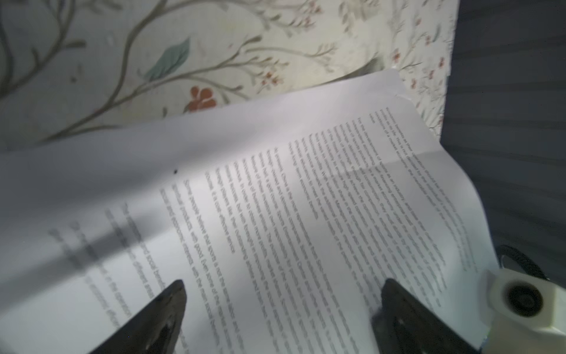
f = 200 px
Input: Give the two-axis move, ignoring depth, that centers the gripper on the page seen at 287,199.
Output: 0.5 cm to the right, 0.8 cm up
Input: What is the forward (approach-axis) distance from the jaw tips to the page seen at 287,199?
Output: 6.4 cm
